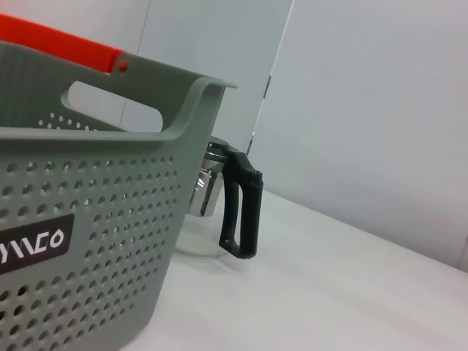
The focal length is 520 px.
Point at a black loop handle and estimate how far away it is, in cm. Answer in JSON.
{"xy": [239, 171], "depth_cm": 53.3}
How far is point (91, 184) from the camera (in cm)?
26.8
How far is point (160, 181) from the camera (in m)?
0.32
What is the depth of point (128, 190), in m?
0.29
